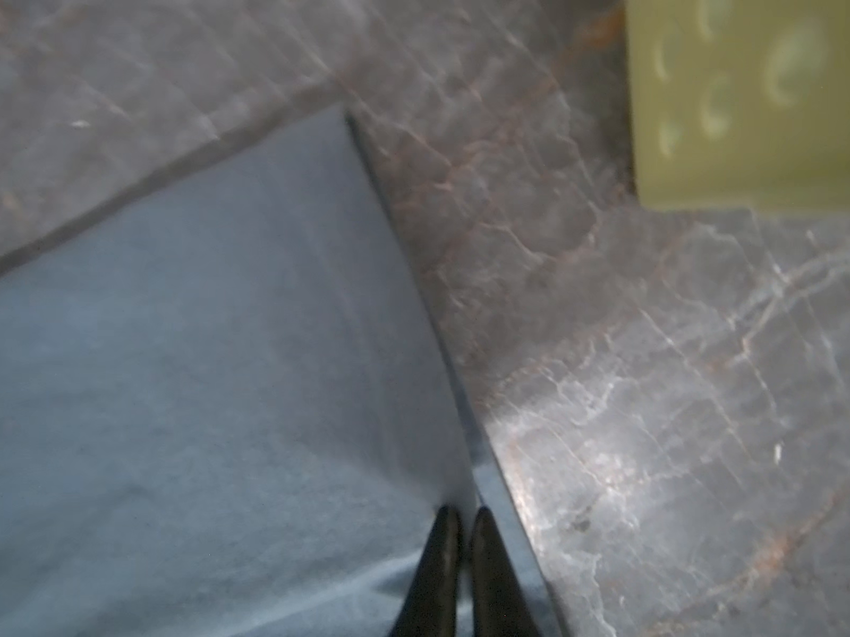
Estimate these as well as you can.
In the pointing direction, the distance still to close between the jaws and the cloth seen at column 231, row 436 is 2.2 cm.
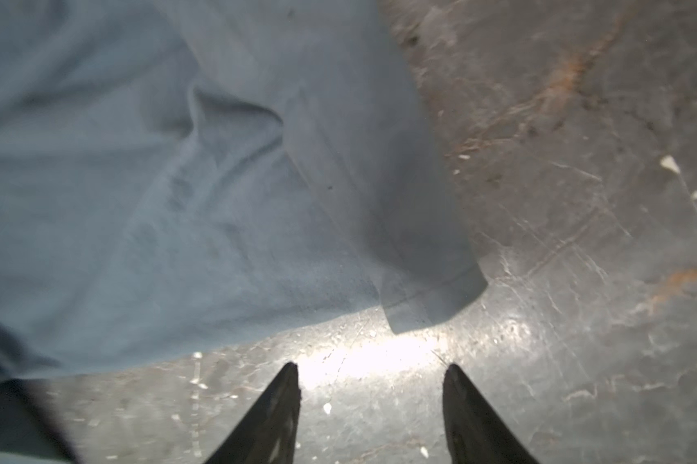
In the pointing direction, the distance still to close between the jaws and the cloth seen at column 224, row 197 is 7.6 cm.
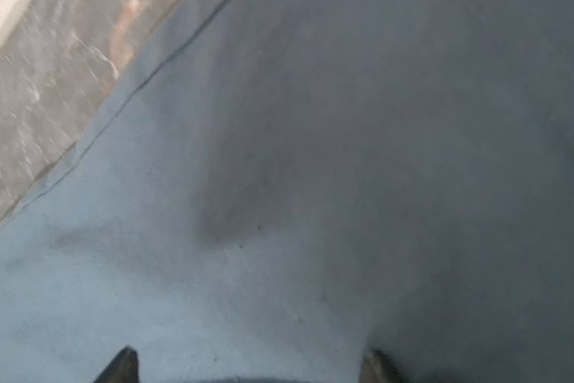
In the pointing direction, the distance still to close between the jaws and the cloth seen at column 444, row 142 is 1.5 cm.
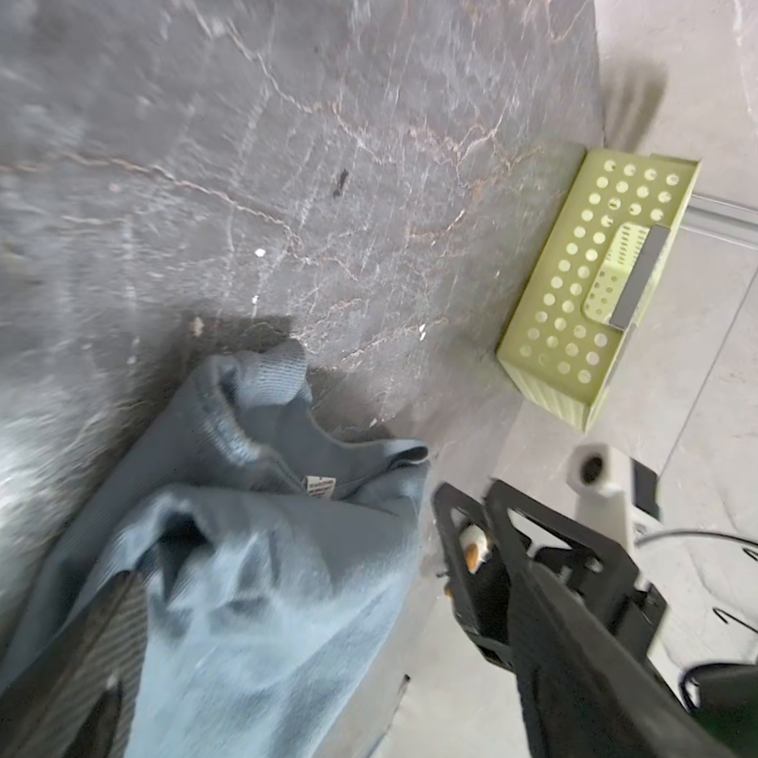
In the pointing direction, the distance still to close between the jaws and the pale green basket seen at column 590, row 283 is 31.1 cm.
